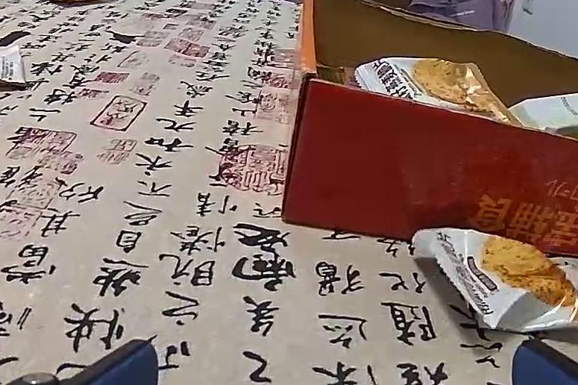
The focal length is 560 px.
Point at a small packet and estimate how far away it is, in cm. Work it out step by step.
Position in the image: (454, 86)
Edges: (362, 64), (495, 94)
Apparent span = sqrt((495 - 362)**2 + (94 - 64)**2) = 136 px
Real span ~ 7.7 cm
Distance = focal length * real span / apparent span = 560 * 7.7 / 136 = 31.7 cm
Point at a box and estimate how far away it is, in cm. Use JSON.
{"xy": [376, 163], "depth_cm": 23.8}
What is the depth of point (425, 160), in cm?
23.7
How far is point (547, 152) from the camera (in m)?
0.24
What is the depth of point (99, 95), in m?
0.33
